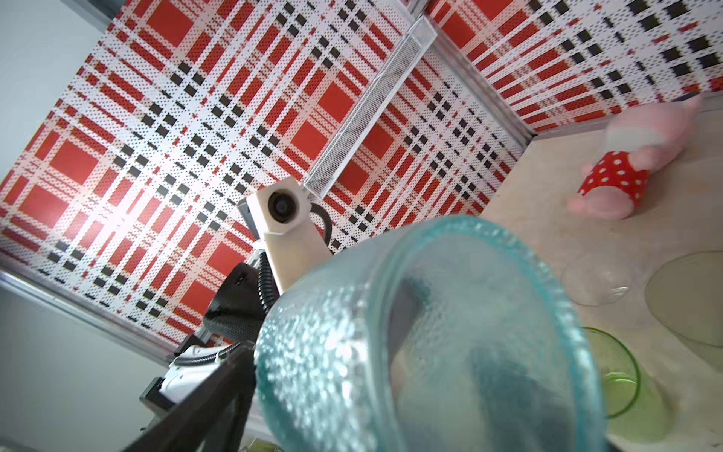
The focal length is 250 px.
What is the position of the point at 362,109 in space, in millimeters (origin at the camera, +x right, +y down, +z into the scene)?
(-9, -250, 609)

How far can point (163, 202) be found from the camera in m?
0.609

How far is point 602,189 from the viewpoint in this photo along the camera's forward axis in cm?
36.8

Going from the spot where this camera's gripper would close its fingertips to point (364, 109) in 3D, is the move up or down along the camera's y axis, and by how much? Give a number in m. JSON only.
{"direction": "up", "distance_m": 0.300}

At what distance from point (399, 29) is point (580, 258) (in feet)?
2.100

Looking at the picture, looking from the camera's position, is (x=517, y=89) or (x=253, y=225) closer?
(x=253, y=225)

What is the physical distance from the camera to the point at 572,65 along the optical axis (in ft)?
1.724

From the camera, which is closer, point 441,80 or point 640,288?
point 640,288

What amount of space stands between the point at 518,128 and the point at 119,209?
1.060 metres

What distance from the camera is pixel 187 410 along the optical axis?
0.063 metres

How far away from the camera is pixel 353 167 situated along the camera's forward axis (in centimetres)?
68.9

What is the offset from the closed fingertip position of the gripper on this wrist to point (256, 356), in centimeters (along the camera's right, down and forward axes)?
(-3.7, -0.6, -0.6)

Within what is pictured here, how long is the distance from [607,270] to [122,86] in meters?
0.985

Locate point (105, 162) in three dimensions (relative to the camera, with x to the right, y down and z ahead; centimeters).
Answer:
(-59.6, -12.4, 57.6)

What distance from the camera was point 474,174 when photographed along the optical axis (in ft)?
2.509

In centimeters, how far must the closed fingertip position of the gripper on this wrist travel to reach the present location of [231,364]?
4.5

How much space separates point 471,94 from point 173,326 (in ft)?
3.268

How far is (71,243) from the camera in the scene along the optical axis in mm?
584

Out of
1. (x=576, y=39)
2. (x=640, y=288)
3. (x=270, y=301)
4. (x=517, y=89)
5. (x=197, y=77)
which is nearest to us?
(x=270, y=301)

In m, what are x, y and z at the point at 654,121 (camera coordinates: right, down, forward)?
(0.406, -0.132, 0.356)

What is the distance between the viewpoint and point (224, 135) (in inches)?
24.28

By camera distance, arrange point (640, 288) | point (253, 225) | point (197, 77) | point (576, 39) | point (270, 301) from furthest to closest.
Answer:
point (197, 77), point (576, 39), point (640, 288), point (270, 301), point (253, 225)

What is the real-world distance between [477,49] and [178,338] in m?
1.028

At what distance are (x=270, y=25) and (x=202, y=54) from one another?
0.169 meters

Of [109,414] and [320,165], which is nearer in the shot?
[320,165]

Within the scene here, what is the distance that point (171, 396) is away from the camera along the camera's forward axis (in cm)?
34.8

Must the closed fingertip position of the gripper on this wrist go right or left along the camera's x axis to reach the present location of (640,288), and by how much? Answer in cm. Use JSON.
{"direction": "right", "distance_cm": 36.0}
